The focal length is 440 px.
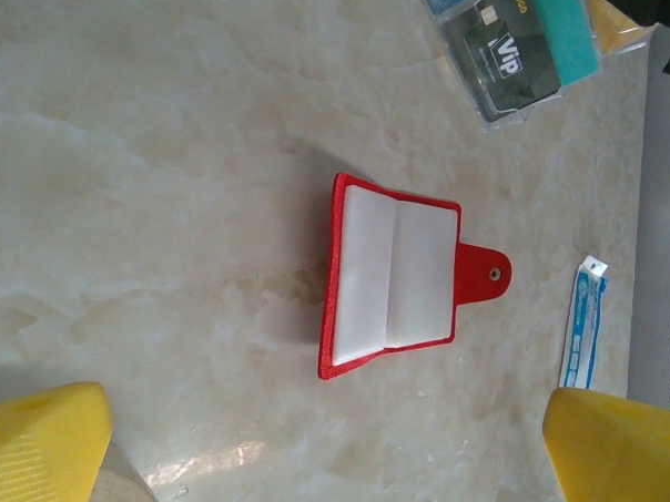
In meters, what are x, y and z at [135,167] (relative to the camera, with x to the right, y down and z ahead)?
(-0.085, -0.036, 0.184)

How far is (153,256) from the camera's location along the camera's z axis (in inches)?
7.50

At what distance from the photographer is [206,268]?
0.21 meters

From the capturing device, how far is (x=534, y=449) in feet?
1.46

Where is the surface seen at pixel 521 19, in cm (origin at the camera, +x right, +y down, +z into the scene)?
(13.0, -16.1, 30.2)

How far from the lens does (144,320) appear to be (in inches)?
7.44

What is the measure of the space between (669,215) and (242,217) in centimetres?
71.7

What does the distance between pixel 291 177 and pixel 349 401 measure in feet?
0.47

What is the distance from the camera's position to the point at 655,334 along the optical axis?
2.200ft

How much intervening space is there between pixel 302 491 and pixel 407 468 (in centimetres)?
9.6

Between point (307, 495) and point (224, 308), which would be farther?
point (307, 495)

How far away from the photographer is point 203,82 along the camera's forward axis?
20.2 centimetres

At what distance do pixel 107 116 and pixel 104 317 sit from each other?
0.08 meters

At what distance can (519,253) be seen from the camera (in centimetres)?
40.8

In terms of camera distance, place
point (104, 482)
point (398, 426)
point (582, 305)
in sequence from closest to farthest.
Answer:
1. point (104, 482)
2. point (398, 426)
3. point (582, 305)

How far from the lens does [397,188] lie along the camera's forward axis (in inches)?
11.56

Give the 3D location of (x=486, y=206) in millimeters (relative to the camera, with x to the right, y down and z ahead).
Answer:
(127, -37, 368)

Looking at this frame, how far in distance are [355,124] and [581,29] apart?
0.607 ft

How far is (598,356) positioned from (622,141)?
0.28m

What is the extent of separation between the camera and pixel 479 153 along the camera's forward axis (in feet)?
1.18

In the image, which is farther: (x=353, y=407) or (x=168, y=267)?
(x=353, y=407)

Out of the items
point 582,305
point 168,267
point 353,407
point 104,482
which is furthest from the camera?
point 582,305

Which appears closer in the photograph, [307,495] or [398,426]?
[307,495]
